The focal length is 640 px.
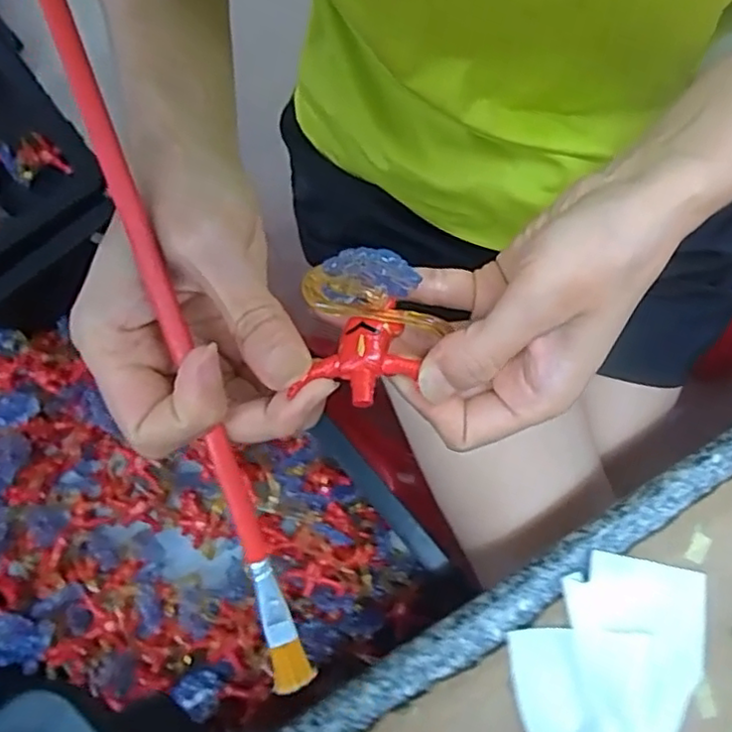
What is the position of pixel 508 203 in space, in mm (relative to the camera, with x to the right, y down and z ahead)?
(91, -100, 385)

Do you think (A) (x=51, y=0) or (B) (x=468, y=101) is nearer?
(A) (x=51, y=0)

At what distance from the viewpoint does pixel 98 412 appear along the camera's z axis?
1.834 feet

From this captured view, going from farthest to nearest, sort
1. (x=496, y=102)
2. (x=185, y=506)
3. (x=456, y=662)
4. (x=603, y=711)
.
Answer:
(x=185, y=506) > (x=496, y=102) > (x=456, y=662) > (x=603, y=711)

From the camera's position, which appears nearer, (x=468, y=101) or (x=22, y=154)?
(x=468, y=101)

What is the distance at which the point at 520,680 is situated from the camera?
280 mm

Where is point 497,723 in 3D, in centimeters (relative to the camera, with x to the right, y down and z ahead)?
(6.1, 15.9, 27.7)

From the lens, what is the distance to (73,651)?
1.768 feet

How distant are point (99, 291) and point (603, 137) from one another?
0.258m

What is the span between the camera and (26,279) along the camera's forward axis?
55.7 cm

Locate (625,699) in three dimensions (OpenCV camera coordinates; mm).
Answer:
(113, 143, 259)

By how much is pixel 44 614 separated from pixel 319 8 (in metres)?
0.474

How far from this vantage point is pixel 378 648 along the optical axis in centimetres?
46.7

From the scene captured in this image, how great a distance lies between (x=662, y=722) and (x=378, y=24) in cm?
32.6

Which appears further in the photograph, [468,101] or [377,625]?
[377,625]

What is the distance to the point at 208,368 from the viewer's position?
21.3 centimetres

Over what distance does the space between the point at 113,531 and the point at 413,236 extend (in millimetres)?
359

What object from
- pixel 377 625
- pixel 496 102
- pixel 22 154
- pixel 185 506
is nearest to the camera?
pixel 496 102

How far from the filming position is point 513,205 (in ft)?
1.261

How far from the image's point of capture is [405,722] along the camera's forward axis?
0.287 meters

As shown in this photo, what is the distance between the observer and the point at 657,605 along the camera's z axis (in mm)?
272

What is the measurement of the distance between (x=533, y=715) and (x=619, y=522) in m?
0.095

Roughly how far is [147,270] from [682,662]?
26.6 cm
